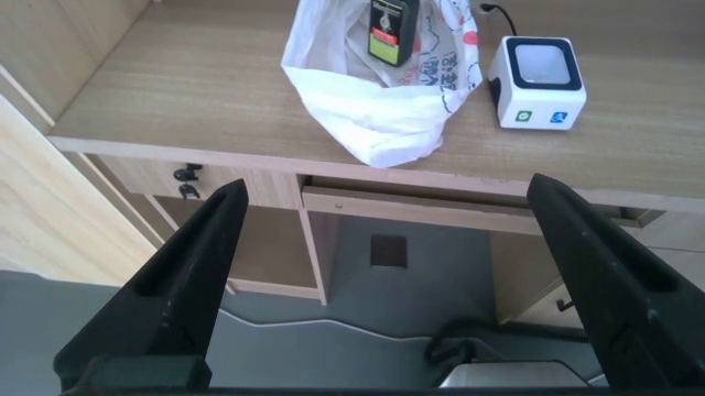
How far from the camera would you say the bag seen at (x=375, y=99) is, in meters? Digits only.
0.403
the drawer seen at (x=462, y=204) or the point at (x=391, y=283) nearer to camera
drawer seen at (x=462, y=204)
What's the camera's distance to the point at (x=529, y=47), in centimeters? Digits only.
47.5
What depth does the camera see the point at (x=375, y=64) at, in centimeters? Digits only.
54.6
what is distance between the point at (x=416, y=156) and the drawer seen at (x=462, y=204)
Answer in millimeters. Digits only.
141
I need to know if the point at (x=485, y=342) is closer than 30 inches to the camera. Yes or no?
no
